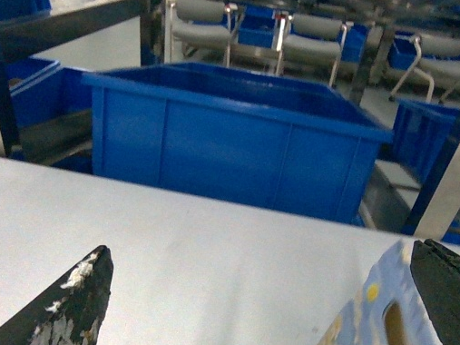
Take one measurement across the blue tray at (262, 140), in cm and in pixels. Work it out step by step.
Actual size ≈ 44.6 cm
Edges: (92, 109), (373, 160)
Size in the image = √((373 - 92)² + (160 - 109)²) = 286 px
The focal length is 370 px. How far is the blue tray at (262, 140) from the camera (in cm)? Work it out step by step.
Depth = focal length × actual size / size in the image = 370 × 44.6 / 286 = 57.7 cm
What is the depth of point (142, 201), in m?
0.502
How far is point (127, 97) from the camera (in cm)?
56.5
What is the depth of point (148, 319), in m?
0.349
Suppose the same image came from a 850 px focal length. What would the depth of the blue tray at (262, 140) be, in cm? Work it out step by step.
Depth = focal length × actual size / size in the image = 850 × 44.6 / 286 = 132.6 cm
